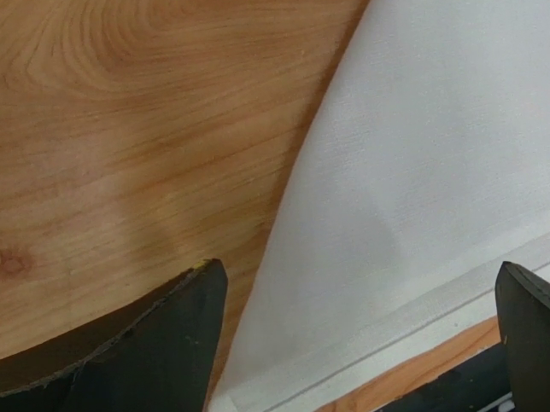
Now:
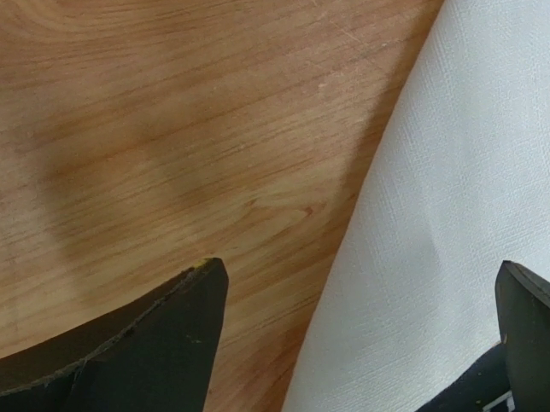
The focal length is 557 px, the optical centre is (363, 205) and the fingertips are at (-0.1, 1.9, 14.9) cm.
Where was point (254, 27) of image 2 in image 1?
[261, 82]
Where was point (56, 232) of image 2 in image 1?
[102, 250]
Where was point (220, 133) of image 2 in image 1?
[233, 168]
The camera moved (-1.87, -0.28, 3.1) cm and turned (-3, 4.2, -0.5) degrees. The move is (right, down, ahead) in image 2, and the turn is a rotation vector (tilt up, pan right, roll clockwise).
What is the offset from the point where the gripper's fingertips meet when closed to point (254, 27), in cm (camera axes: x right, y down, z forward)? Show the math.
Same point in image 1: (261, 82)
Lens distortion: small
With the camera's turn undone = (261, 82) rotated by (3, -4.2, 0.5) degrees = (218, 48)
Parallax in x = 218 - 254 = -36 px
Pixels from centre = 218 - 363 = -145 px
Depth = (focal length * move right - pixels from centre * move ahead) / parallax = (557 * (-1.87) - (-145) * 3.1) / (-36) = (-1041.59 - (-449.5)) / (-36) = -592.09 / (-36) = 16.4 cm
Right of the camera = (x - centre x) * depth / focal length = (254 - 363) * 16.4 / 557 = -3.2 cm
Down from the camera = (y - centre y) * depth / focal length = (27 - 205) * 16.4 / 557 = -5.2 cm
From the fingertips = (right, down, depth) - fingertips = (-3.2, -5.2, 16.4) - (-0.1, 1.9, 14.9) = (-3.1, -7.1, 1.5) cm
Between the fingers? no
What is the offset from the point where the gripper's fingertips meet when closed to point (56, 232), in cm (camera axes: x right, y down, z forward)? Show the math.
Same point in image 1: (102, 250)
Lens distortion: small
With the camera's turn undone = (102, 250) rotated by (3, -4.2, 0.5) degrees = (51, 219)
Parallax in y = 219 - 232 = -13 px
Pixels from centre = 219 - 205 = 14 px
Depth = (focal length * move down - pixels from centre * move ahead) / parallax = (557 * (-0.28) - 14 * 3.1) / (-13) = (-155.96 - 43.4) / (-13) = -199.36 / (-13) = 15.3 cm
Right of the camera = (x - centre x) * depth / focal length = (56 - 363) * 15.3 / 557 = -8.4 cm
Down from the camera = (y - centre y) * depth / focal length = (232 - 205) * 15.3 / 557 = 0.7 cm
From the fingertips = (right, down, depth) - fingertips = (-8.4, 0.7, 15.3) - (-0.1, 1.9, 14.9) = (-8.3, -1.2, 0.4) cm
Between the fingers? no
